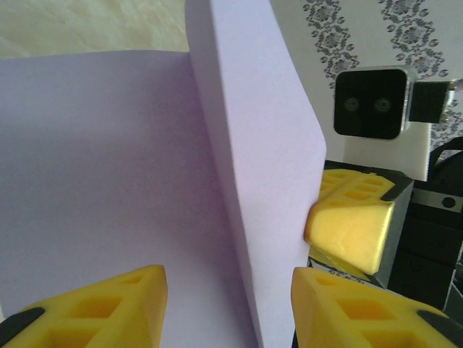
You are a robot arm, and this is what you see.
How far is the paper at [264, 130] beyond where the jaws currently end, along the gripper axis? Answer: About 1.9 centimeters.
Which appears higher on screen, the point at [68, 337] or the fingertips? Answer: The fingertips are higher in the 2D image.
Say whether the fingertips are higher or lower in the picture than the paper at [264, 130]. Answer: In the picture, the fingertips appear lower than the paper at [264, 130].
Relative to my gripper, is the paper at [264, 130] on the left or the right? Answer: Right, as far as I can tell.
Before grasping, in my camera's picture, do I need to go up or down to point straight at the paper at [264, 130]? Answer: It's up.
